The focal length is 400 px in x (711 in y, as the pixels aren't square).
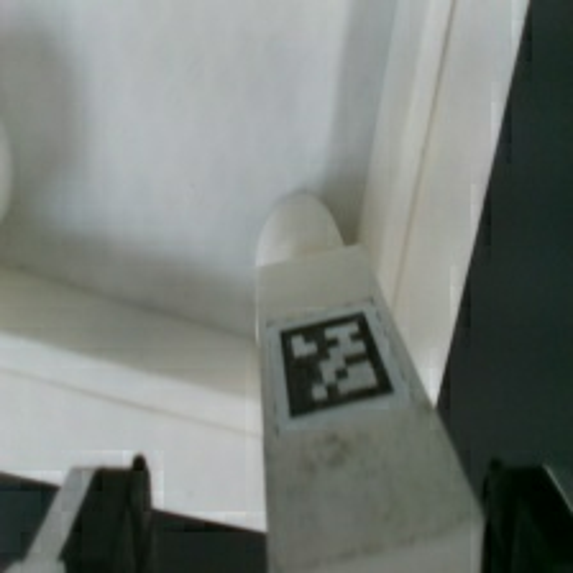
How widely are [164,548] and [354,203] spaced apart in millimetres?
113

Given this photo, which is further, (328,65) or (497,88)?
(328,65)

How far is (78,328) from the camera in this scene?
5.09 inches

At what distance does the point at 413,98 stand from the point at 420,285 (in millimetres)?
33

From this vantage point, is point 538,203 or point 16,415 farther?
point 538,203

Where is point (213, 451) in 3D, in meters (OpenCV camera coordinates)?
(-0.025, 0.031, 0.133)

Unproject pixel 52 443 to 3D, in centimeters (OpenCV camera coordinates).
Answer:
(-7.4, 2.8, 12.7)

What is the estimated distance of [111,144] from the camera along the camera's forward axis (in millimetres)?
134

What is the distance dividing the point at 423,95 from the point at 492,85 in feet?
0.066

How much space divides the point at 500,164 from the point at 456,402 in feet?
0.189

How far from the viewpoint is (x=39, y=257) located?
13.9 cm

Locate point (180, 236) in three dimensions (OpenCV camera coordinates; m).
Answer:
(-0.039, -0.009, 0.143)

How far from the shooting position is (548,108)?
149 mm

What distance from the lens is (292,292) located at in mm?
102

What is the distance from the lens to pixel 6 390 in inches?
4.79

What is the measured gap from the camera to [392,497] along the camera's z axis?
0.062 metres

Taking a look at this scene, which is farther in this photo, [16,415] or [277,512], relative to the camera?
[16,415]

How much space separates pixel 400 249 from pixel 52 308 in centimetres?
11.2

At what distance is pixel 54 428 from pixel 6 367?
0.017 metres

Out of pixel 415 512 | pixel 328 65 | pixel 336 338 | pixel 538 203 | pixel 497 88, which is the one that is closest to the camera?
pixel 415 512

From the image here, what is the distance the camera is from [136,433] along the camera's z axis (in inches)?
5.07

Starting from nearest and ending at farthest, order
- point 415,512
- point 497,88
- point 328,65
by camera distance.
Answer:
point 415,512 < point 497,88 < point 328,65

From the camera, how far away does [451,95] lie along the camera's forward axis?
0.115m
